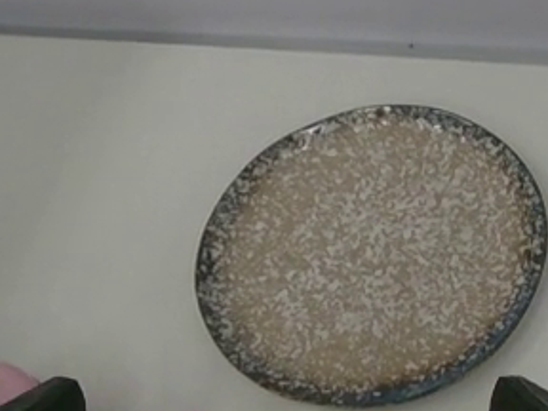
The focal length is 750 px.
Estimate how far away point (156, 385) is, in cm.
58.9
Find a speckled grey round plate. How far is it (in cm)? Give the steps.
Position in the image: (370, 263)
Opposite edges: (208, 326), (537, 189)
Span in pixels = sqrt((537 - 208)^2 + (326 - 189)^2) = 356 px
Real span ≈ 27.2 cm
Distance = focal length * real span / span in pixels = 750 * 27.2 / 356 = 57.3 cm
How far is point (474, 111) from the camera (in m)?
0.641
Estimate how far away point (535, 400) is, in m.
0.128
